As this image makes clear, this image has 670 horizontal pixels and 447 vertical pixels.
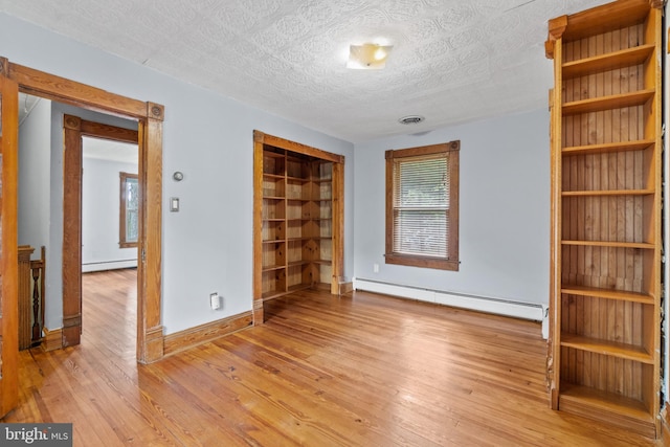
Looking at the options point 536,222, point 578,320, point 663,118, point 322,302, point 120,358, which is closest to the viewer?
point 663,118

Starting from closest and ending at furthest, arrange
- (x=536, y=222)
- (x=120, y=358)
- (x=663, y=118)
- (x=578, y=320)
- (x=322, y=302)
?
(x=663, y=118) → (x=578, y=320) → (x=120, y=358) → (x=536, y=222) → (x=322, y=302)

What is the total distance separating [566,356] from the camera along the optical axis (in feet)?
6.74

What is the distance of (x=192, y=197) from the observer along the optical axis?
9.23 feet

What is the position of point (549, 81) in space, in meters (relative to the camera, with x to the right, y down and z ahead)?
(1.92, -1.28, 2.71)

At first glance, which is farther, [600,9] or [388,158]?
[388,158]

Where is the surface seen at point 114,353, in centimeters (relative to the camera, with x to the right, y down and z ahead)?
(-198, 116, 271)

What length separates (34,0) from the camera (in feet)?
5.65

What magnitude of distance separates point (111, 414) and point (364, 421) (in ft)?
5.12

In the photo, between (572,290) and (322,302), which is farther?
(322,302)

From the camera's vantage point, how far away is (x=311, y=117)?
3.74 meters

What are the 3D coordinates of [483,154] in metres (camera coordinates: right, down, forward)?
(1.90, -0.89, 3.88)

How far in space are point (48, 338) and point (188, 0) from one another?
10.1ft

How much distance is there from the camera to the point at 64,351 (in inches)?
108

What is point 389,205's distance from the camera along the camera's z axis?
15.3 ft

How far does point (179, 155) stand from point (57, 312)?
1.85 m

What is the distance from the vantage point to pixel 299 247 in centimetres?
535

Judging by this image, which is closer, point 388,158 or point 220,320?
point 220,320

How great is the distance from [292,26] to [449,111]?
2220 millimetres

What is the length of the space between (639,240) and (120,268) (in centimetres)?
893

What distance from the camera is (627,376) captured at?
1.88 meters

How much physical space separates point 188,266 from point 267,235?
6.49ft

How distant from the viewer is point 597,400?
1.85 m
